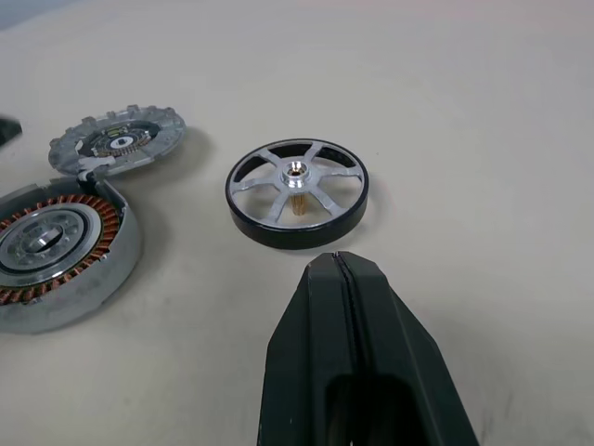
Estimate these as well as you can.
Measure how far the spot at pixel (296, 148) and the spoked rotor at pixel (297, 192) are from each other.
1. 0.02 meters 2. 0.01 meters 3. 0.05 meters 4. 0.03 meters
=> 3
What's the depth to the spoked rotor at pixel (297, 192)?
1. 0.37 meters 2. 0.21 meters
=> 2
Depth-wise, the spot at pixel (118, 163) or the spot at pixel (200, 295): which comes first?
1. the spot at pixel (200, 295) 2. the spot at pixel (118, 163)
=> 1
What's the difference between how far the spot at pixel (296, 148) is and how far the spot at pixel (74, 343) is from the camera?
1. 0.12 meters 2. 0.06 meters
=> 2
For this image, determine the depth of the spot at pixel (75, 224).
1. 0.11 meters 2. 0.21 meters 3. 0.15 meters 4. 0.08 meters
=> 2
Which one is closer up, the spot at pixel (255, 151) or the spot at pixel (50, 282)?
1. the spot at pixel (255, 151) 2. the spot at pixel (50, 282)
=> 2
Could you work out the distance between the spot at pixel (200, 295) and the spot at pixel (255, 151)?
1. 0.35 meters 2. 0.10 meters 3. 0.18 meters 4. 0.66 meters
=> 2
